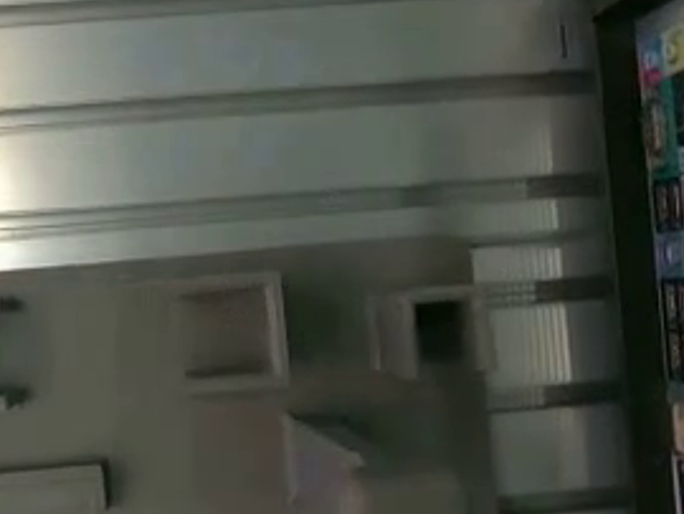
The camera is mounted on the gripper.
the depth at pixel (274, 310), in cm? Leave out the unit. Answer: 33.1
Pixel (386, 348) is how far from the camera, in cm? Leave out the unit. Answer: 36.2
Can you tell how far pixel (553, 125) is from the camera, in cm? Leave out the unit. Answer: 40.1
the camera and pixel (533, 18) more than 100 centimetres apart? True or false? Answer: false
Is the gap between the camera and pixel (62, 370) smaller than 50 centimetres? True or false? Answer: true
